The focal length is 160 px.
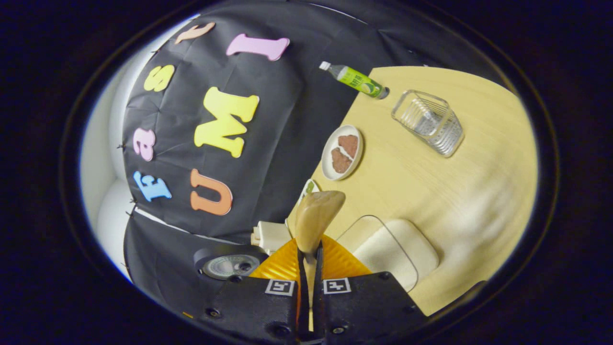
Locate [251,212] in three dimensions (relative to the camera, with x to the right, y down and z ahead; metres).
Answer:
(-0.341, 0.253, 0.878)

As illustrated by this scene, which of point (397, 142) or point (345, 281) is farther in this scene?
point (397, 142)

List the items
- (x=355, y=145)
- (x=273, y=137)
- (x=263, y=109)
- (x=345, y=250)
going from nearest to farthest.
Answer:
1. (x=345, y=250)
2. (x=355, y=145)
3. (x=263, y=109)
4. (x=273, y=137)

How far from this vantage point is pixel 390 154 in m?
0.329

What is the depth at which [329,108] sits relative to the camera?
64.7cm

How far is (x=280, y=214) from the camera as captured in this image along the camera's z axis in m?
0.925

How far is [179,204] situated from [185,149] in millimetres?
414

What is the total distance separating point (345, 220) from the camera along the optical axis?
41.8cm

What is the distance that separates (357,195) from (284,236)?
0.423m

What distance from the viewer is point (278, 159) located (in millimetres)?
754

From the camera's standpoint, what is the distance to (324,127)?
0.696 m

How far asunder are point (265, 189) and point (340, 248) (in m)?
0.765

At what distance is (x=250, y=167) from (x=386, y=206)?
670 millimetres

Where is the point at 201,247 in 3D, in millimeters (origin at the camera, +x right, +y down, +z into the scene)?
(-798, 615, 844)

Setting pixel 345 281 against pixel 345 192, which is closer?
pixel 345 281

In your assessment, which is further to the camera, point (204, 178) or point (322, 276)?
point (204, 178)

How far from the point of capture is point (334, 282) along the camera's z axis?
6.2 cm

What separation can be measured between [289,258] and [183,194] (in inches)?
38.80

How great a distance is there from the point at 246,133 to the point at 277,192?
39.9cm

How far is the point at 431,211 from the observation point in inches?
7.86

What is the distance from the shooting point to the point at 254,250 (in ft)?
1.200

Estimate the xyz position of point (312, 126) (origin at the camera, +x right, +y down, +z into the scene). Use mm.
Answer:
(25, -261, 689)

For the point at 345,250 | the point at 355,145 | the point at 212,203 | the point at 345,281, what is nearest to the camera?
the point at 345,281
